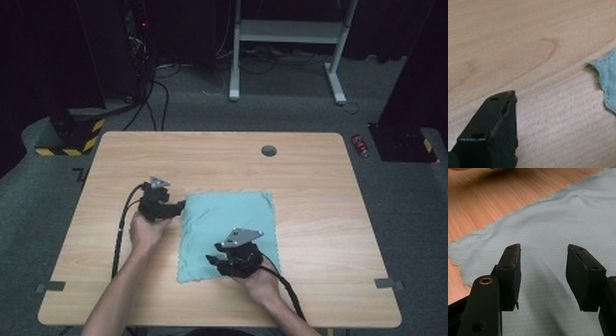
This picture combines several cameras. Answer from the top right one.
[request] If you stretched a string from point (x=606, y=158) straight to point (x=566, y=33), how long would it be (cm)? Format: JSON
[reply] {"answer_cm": 6.8}
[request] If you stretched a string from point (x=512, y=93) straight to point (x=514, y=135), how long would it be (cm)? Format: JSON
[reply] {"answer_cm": 1.4}
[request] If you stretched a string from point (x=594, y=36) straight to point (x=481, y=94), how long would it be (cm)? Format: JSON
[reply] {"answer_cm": 6.6}
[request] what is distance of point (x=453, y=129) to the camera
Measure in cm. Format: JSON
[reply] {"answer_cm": 11.8}
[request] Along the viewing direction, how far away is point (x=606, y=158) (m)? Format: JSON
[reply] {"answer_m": 0.112}
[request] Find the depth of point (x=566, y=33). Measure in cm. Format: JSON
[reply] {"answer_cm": 14.6}
